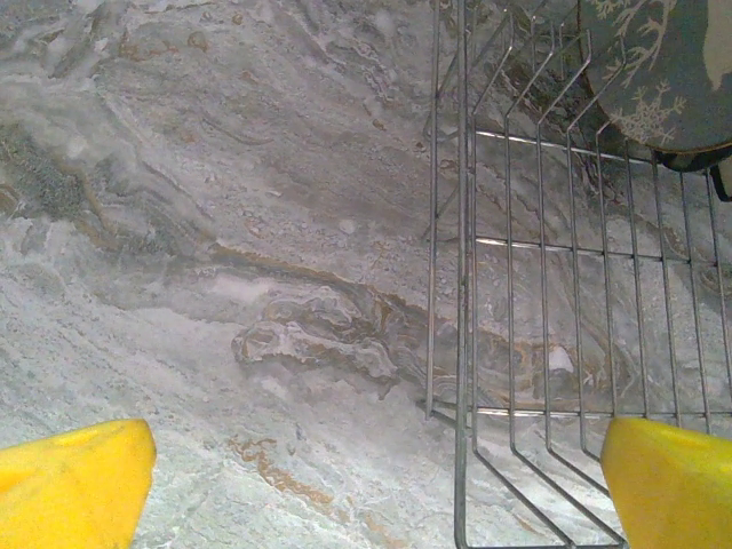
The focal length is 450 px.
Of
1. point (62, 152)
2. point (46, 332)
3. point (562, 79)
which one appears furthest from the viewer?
point (562, 79)

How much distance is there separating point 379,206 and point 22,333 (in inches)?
9.00

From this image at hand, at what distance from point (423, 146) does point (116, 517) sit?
0.301 metres

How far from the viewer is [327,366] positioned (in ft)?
0.939

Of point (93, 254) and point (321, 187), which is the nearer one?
point (93, 254)

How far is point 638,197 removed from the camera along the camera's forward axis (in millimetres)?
370

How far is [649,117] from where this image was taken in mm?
279

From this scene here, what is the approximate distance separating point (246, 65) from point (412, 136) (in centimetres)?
12.9

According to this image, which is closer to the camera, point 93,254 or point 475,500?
point 93,254

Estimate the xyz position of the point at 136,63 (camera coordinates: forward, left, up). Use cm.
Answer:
(29.8, 15.8, 14.2)

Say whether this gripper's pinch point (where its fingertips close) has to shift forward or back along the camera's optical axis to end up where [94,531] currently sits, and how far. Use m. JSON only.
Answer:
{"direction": "back", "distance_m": 0.017}

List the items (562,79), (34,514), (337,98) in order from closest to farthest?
(34,514), (337,98), (562,79)

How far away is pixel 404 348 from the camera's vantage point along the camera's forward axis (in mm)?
300

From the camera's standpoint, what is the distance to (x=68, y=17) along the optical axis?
0.967 feet

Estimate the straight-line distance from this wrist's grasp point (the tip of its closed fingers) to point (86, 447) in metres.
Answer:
0.053

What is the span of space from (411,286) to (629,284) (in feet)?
0.592

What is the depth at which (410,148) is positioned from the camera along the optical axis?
33.1 cm

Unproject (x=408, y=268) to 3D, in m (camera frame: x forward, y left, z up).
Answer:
(0.312, -0.026, 0.005)

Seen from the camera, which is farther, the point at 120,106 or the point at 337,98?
the point at 337,98

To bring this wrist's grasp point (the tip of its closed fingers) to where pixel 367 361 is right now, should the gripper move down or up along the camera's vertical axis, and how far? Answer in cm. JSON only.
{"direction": "down", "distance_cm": 2.1}

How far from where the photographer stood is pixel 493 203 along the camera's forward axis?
0.338m

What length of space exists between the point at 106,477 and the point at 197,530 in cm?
21.0

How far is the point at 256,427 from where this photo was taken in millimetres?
269

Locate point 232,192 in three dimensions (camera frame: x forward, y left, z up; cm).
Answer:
(29.5, 9.1, 5.4)

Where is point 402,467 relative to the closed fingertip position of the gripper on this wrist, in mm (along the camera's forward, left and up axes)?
(190, -18, -87)

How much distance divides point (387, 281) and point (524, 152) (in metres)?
0.157

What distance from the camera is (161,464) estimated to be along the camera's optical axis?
0.833ft
